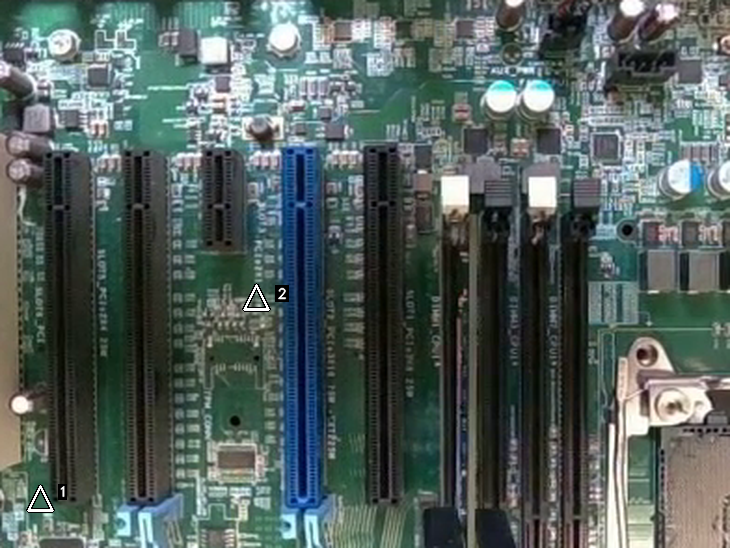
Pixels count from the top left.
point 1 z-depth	19.8 centimetres
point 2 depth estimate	19.6 centimetres
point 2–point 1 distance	8.0 centimetres
